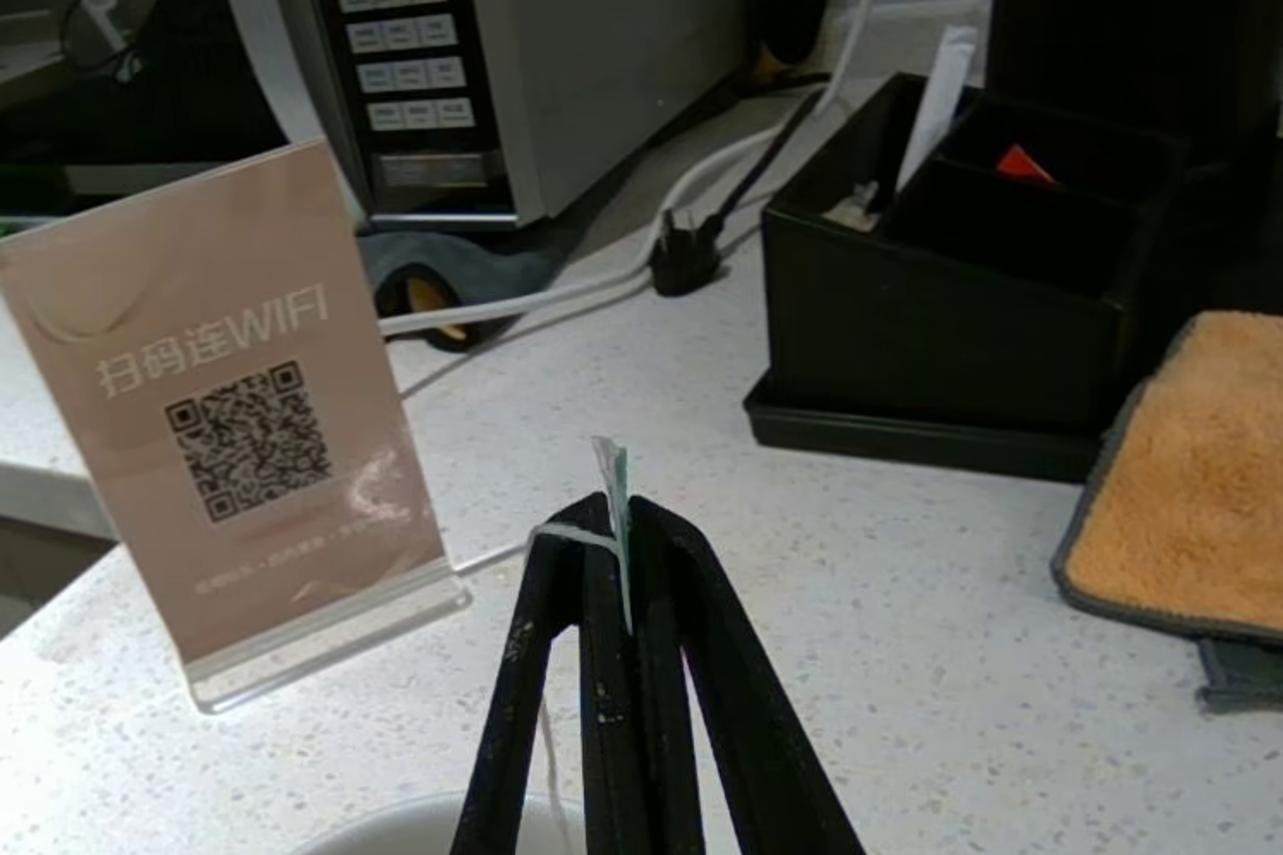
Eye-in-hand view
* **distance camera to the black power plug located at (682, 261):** 55.5 cm
